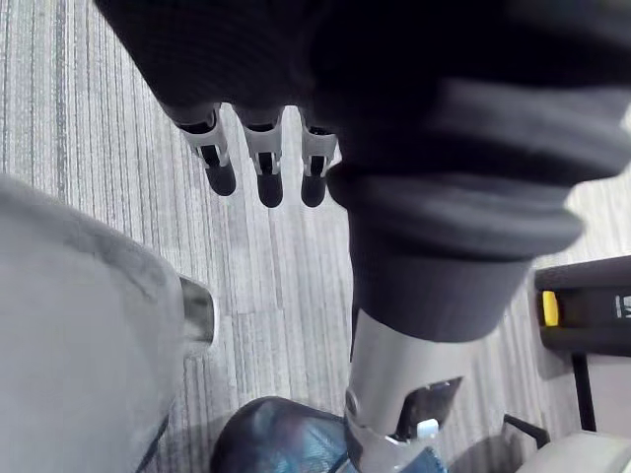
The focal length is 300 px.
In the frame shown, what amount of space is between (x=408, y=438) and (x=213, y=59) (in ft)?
0.344

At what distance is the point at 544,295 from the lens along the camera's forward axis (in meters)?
1.122

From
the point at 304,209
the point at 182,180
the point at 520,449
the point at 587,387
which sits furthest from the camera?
the point at 587,387

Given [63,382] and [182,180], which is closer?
[63,382]

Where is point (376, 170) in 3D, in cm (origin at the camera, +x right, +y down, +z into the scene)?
(1.0, -1.5, 5.8)

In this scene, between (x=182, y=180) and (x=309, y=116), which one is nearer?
(x=309, y=116)

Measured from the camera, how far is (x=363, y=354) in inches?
3.23

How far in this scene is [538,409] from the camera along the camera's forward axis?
3.407 ft

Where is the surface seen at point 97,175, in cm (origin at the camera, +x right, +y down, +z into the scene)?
(-29.2, -9.2, 38.8)

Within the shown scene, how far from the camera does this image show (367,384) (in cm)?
8.3

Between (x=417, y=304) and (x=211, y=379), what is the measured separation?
1.469ft

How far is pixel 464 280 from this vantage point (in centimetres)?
6.2

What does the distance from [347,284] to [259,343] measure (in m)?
0.214

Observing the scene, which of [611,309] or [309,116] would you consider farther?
[611,309]

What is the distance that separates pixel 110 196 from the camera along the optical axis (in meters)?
0.393

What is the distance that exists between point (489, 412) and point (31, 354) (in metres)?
1.019

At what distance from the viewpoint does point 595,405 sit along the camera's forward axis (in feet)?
4.006

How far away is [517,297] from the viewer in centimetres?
105.5

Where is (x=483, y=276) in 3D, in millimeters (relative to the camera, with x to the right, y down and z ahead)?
(34, 6, 62)

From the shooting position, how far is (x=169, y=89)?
0.251 ft

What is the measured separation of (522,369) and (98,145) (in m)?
1.262

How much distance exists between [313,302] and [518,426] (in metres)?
0.794

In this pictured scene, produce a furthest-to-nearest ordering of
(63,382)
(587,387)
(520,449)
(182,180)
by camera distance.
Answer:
1. (587,387)
2. (520,449)
3. (182,180)
4. (63,382)
